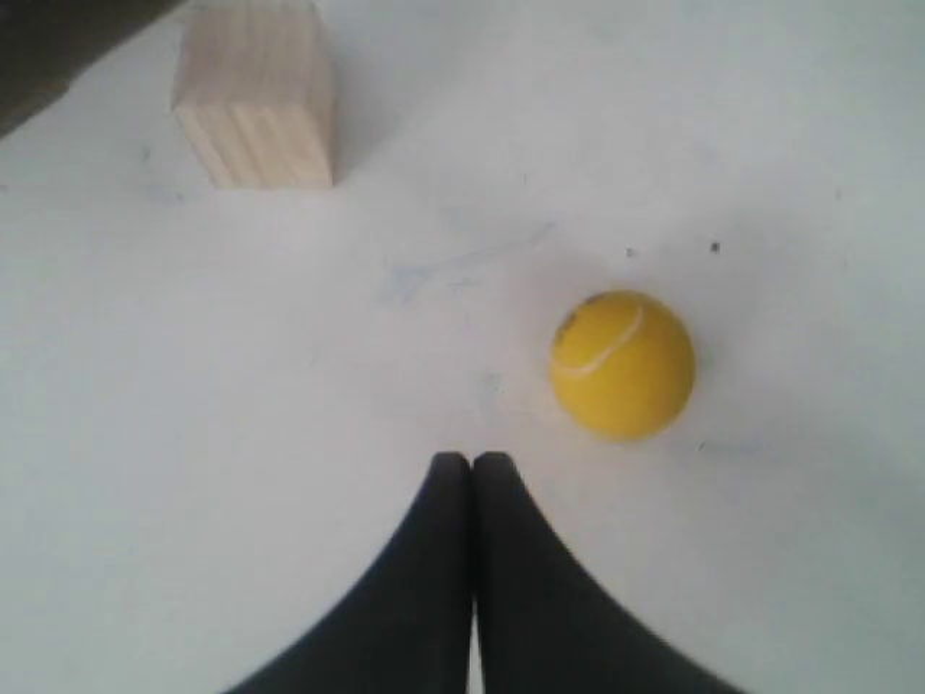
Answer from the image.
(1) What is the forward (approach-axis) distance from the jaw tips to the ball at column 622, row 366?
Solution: roughly 14.9 cm
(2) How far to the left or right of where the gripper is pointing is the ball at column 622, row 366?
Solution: right by 6.1 cm
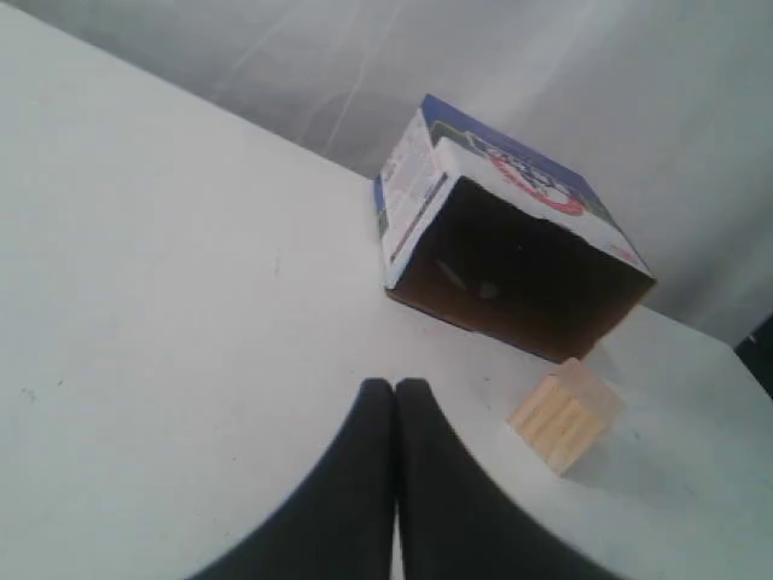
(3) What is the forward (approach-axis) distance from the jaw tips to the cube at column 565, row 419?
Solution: roughly 29.7 cm
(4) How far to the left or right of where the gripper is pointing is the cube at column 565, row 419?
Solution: right by 14.1 cm
